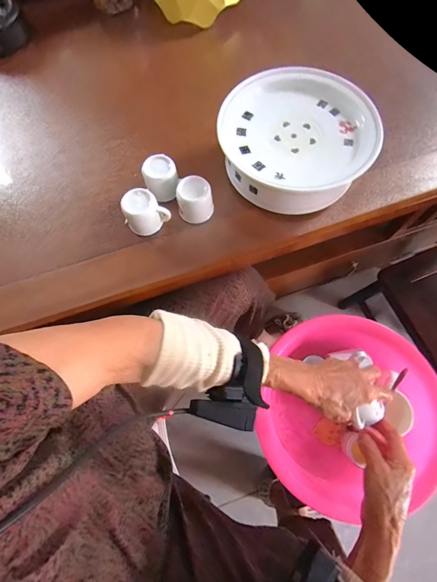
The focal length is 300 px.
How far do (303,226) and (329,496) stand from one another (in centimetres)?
43.0

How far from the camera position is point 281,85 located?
18.25 inches

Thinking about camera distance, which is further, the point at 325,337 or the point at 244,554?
the point at 325,337

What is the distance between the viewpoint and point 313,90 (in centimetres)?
46.6

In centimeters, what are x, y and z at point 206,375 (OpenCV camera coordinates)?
(-1.2, 8.5, 29.7)

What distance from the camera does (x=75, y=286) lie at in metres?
0.442

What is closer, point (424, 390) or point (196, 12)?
point (424, 390)

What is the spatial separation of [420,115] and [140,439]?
692mm

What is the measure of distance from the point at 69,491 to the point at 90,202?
403 millimetres

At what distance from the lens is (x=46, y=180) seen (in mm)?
506

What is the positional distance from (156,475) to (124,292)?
252 millimetres

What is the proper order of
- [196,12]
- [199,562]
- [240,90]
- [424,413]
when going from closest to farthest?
[199,562] → [240,90] → [424,413] → [196,12]

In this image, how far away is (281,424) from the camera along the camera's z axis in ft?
1.819

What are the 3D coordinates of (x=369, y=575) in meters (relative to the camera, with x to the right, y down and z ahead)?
(0.157, 0.296, 0.309)

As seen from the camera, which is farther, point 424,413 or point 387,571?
point 424,413

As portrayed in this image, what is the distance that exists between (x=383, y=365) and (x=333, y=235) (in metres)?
0.269

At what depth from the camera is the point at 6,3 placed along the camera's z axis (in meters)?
0.598

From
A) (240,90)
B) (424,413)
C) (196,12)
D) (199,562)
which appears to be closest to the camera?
(199,562)

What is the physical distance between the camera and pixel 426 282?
681 mm

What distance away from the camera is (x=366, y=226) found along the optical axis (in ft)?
1.597

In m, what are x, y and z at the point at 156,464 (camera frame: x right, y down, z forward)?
(-0.083, 0.230, 0.394)

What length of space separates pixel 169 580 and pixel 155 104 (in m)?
0.741

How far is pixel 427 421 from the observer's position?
1.627 ft
